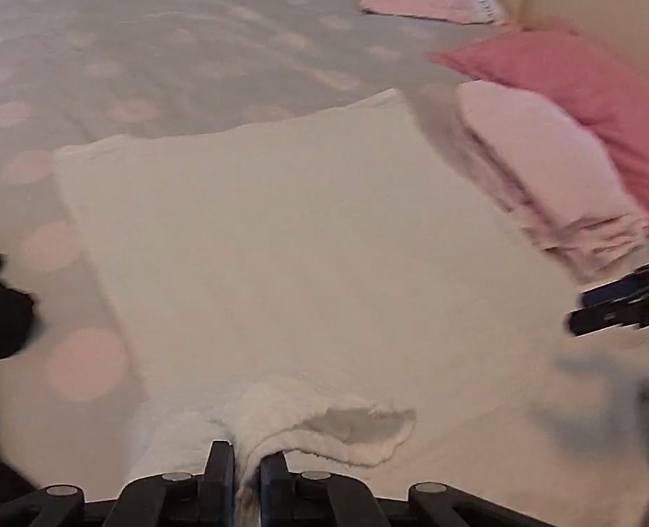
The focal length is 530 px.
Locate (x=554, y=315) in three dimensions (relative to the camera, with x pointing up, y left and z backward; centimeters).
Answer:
(-5.2, -26.8, -57.2)

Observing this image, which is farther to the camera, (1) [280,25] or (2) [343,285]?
(1) [280,25]

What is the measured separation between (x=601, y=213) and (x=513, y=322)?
232 millimetres

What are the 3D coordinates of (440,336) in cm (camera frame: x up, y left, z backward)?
(-7.1, -11.6, -51.7)

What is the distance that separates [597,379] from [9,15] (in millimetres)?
1212

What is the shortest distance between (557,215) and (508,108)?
195 mm

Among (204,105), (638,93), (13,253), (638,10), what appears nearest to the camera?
(13,253)

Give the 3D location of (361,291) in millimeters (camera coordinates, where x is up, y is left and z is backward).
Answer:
(-27, -37, -535)

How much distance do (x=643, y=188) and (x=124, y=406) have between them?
839 mm

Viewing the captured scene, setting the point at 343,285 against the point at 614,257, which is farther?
the point at 614,257

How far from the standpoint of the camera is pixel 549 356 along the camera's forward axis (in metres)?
0.528

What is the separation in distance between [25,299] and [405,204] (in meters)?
0.438

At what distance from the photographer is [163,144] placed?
2.078ft

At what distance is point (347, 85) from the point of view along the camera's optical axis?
0.829 meters

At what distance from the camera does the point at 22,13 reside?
900 millimetres

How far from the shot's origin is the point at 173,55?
2.664 ft

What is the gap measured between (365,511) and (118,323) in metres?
0.413

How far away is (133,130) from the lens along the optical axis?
0.655m

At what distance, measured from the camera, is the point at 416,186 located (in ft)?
2.206

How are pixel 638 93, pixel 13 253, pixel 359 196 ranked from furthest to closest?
pixel 638 93 → pixel 359 196 → pixel 13 253

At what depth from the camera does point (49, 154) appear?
1.957ft

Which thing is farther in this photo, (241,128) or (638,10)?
(638,10)

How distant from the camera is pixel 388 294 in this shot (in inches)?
21.19
